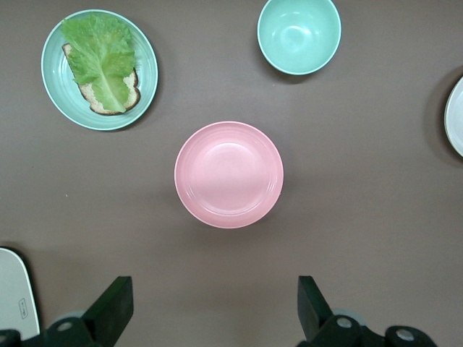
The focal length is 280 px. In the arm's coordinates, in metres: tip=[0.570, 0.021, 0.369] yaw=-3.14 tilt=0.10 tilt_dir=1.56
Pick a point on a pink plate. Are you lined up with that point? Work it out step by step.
Pink plate: pixel (228, 166)
Where the gripper would land: (228, 173)
Error right in the image ≈ 0.001 m
Error up in the image ≈ 0.012 m
Image right, in the arm's axes = (cos(yaw), sin(yaw)) = (cos(-3.14), sin(-3.14)) = (-1.000, -0.002)
Image up, in the arm's axes = (-sin(yaw), cos(yaw)) = (0.002, -1.000)
Move = error right * image right + error up * image up = 0.001 * (-1.000, -0.002) + 0.012 * (0.002, -1.000) = (-0.001, -0.012) m
New position = tip + move = (0.570, 0.021) + (-0.001, -0.012) = (0.569, 0.009) m
Length of the move = sqrt((-0.001)^2 + (-0.012)^2) = 0.012 m
Lined up (within 0.02 m)? 0.012 < 0.02, so yes
